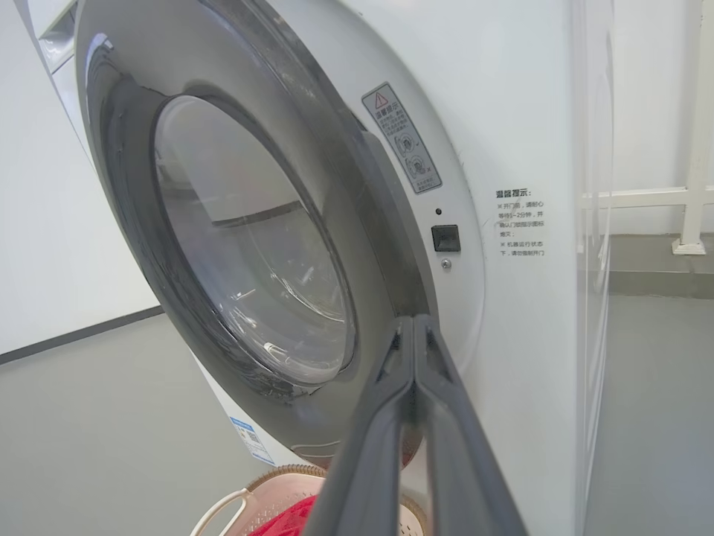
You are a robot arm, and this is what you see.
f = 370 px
1. Quick one: depth of the white railing at (700, 193)? In m, please. Number only.
0.694
2. Where along the depth axis is the spot at (65, 157), counting from the camera? In m, please. Number only.
1.262
3. From this vantage point, how far off is the door at (129, 171)? In m, please. Number only.
0.406
4. What is the depth value of the spot at (81, 437)? In m, please. Number only.
0.918
5. Work out how far the spot at (668, 351) is from the camera's viewpoint. In m, please. Number only.
0.619
6. Which is nearest the camera out of the spot at (436, 37) and the spot at (647, 437)?
spot at (436, 37)
